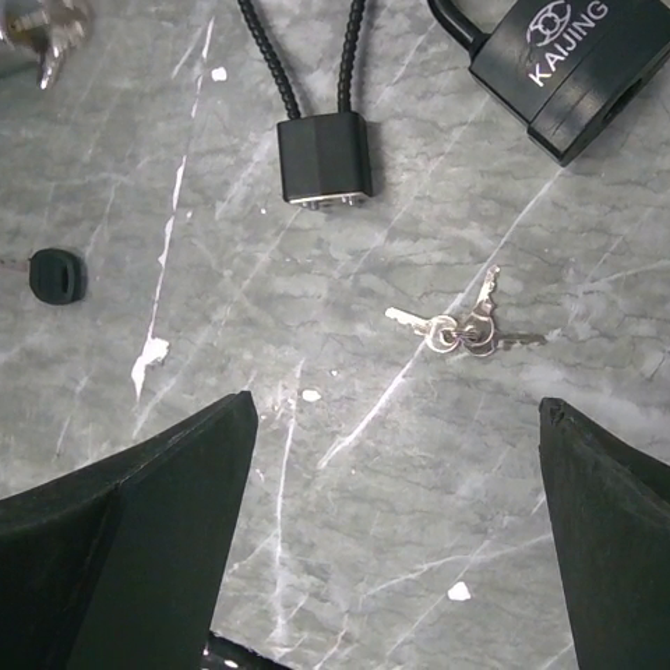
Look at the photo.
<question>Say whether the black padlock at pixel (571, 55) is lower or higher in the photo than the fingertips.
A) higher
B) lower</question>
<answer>A</answer>
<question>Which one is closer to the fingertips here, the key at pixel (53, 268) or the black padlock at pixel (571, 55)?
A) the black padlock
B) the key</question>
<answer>A</answer>
